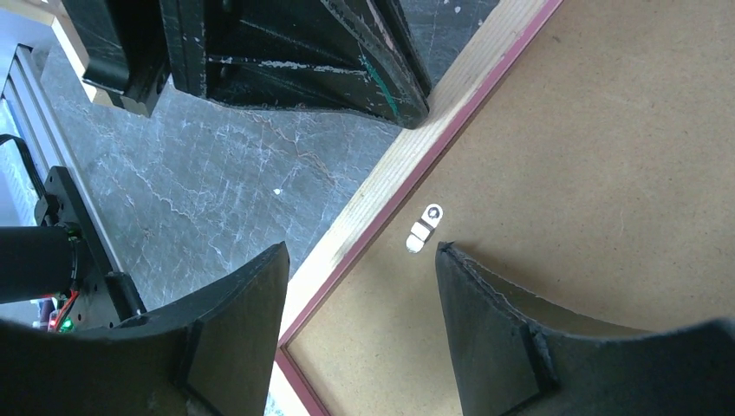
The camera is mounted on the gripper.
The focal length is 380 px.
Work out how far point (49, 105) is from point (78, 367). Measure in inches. 19.4 inches
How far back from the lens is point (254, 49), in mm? 111 millimetres
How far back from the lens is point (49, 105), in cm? 40.4 centimetres
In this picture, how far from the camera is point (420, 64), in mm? 136 millimetres
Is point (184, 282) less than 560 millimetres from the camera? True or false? true
